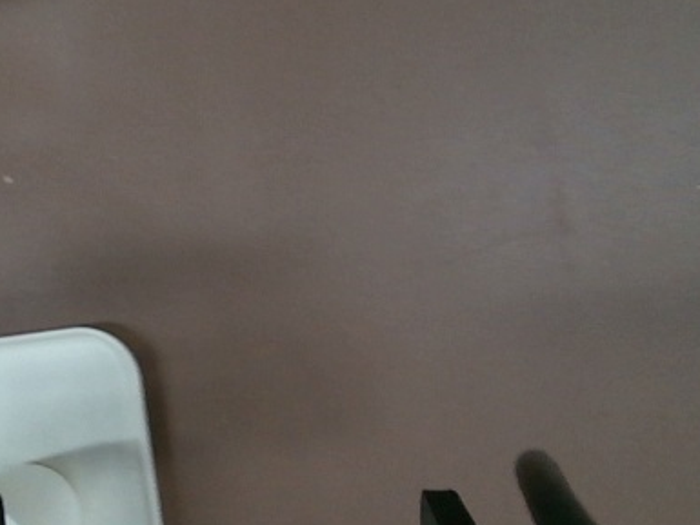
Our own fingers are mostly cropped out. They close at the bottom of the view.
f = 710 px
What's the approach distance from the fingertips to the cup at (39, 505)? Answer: Around 0.223 m.
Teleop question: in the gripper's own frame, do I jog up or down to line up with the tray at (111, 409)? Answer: Down.
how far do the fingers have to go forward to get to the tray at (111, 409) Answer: Around 0.229 m.
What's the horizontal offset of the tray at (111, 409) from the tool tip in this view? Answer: 0.070 m left.
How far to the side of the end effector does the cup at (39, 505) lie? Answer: 0.112 m left.
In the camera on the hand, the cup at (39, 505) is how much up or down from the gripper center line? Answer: 0.114 m down.
